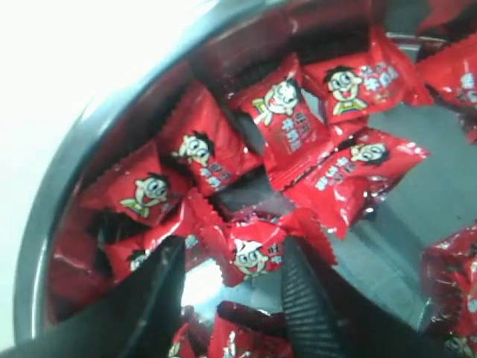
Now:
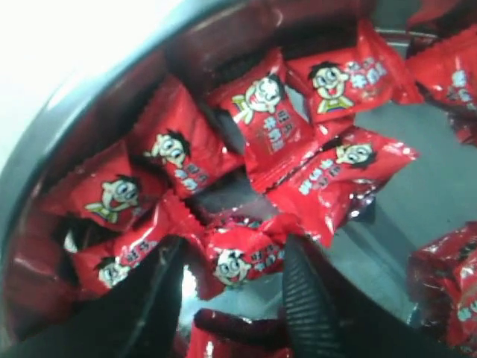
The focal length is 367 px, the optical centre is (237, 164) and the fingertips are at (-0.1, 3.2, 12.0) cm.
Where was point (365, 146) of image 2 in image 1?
[378, 145]
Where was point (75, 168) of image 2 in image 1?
[112, 166]
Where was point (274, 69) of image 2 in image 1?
[291, 74]
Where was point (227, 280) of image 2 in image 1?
[246, 269]
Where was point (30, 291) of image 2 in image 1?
[67, 282]
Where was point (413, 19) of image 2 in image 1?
[422, 24]
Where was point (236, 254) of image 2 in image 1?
[254, 246]
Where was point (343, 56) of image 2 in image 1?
[356, 60]
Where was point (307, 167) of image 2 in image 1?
[323, 166]
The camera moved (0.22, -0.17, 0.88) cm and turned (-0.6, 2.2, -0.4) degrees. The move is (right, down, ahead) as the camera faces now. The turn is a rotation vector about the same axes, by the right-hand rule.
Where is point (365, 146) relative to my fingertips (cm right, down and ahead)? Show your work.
Match in image 1: (378, 145)
Lens distortion: small
With the camera's turn undone = (378, 145) rotated by (0.6, -2.2, 0.4) degrees = (362, 142)
Shift in y = 142 - 146 = -4 px, too small to triangulate
Depth ≈ 12.2 cm
Right of the camera = (x - centre x) * depth / focal length = (365 - 237) * 12.2 / 367 = 4.3 cm
Down from the camera = (y - centre y) * depth / focal length = (146 - 164) * 12.2 / 367 = -0.6 cm
From the fingertips = (right, down, depth) - fingertips = (4.3, -0.6, 12.2) - (-0.1, 3.2, 12.0) = (4.4, -3.8, 0.2) cm
Between the fingers? no
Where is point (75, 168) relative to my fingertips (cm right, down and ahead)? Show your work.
Match in image 1: (112, 166)
Lens distortion: small
With the camera's turn undone = (112, 166) rotated by (0.6, -2.2, 0.4) degrees = (96, 161)
Shift in x = 96 - 75 = 21 px
Pixels from centre = 96 - 237 = -141 px
Depth = (focal length * move right - pixels from centre * move ahead) / shift = (367 * 0.22 - (-141) * 0.88) / 21 = (80.74 - (-124.08)) / 21 = 204.82 / 21 = 9.8 cm
Right of the camera = (x - centre x) * depth / focal length = (75 - 237) * 9.8 / 367 = -4.3 cm
Down from the camera = (y - centre y) * depth / focal length = (168 - 164) * 9.8 / 367 = 0.1 cm
From the fingertips = (right, down, depth) - fingertips = (-4.3, 0.1, 9.8) - (-0.1, 3.2, 12.0) = (-4.2, -3.1, -2.2) cm
Between the fingers? no
